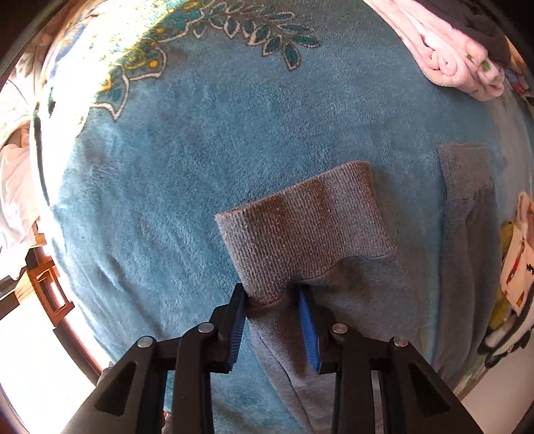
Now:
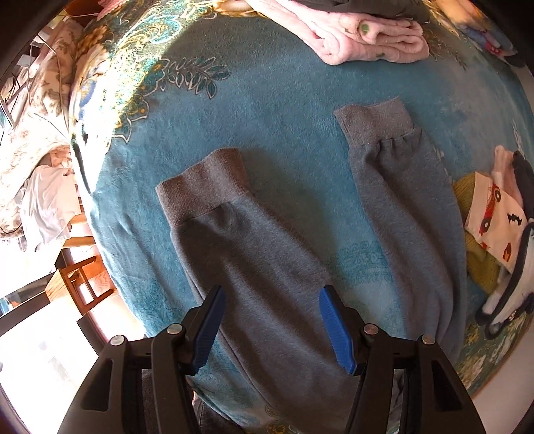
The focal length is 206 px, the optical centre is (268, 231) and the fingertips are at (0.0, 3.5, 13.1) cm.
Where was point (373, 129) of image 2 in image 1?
[472, 181]
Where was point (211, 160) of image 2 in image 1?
[343, 181]
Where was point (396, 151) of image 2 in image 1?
[479, 205]
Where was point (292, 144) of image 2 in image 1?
[399, 179]
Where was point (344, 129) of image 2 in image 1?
[447, 172]
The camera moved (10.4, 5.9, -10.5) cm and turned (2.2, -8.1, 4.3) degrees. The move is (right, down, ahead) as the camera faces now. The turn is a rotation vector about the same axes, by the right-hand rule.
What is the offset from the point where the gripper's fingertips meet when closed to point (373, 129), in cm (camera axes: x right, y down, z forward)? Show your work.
Match in image 1: (472, 181)
Lens distortion: too large to triangulate
Depth ≈ 22.5 cm
Right of the camera ≈ 14.0 cm
Down from the camera ≈ -13.7 cm
Offset = (right, down, depth) - fingertips = (14.0, -13.7, 22.5) - (0.0, 3.5, 13.1) = (14.0, -17.2, 9.4) cm
Would closing now pinch that exact spot? no
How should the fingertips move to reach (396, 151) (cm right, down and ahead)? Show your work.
Match in image 1: (479, 205)
Lens distortion: too large to triangulate
Depth ≈ 23.3 cm
Right of the camera ≈ 18.1 cm
Down from the camera ≈ -11.3 cm
Offset = (right, down, depth) - fingertips = (18.1, -11.3, 23.3) - (0.0, 3.5, 13.1) = (18.1, -14.8, 10.2) cm
Would closing now pinch that exact spot? no
